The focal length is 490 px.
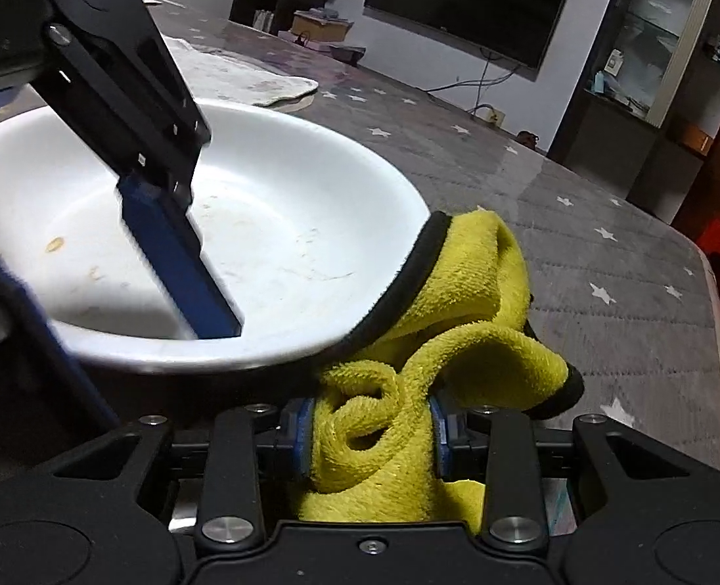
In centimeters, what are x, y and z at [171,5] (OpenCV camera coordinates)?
(-39.5, -58.3, 83.1)

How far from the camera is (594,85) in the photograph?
1.67 meters

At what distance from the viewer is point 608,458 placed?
0.07 metres

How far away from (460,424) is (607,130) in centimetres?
218.2

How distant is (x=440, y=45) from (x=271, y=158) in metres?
2.43

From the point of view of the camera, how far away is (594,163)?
1.96 metres

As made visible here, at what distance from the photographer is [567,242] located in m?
0.37

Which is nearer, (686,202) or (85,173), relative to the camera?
(85,173)

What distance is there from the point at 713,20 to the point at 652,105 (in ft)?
1.61

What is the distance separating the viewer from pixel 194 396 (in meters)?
0.15

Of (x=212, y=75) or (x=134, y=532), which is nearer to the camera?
(x=134, y=532)

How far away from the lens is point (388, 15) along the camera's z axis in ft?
7.80

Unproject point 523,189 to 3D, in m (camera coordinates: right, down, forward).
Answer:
(0.156, -0.097, 0.443)

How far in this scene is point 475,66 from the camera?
2245mm

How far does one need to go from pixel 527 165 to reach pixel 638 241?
15.6 centimetres

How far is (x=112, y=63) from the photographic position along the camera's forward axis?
0.12 metres
